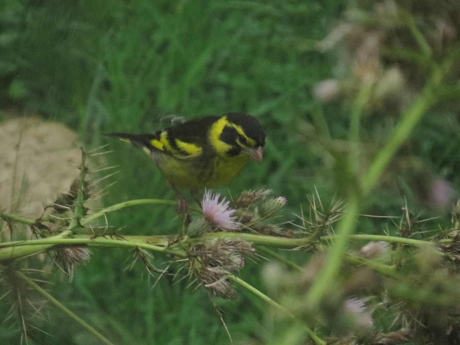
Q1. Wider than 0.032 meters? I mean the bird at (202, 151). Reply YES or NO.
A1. YES

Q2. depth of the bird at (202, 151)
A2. Somewhere near 60.3 centimeters.

